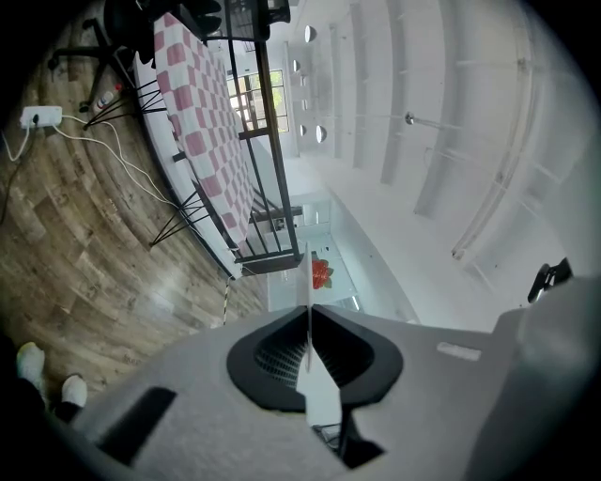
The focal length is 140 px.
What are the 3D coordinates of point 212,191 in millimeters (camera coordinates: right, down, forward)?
(-436, -230, 594)

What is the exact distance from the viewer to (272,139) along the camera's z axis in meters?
1.03

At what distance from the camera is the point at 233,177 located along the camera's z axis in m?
0.80

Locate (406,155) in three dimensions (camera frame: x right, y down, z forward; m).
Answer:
(2.604, -2.130, 2.838)

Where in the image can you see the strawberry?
(320, 274)

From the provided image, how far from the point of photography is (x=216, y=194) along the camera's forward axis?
2.006ft

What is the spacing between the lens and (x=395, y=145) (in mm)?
3040

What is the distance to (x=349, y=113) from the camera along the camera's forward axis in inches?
161.47

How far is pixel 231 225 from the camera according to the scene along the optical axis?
74.5 centimetres

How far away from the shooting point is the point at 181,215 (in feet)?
4.15

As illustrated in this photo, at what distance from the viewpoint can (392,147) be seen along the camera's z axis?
3187 millimetres
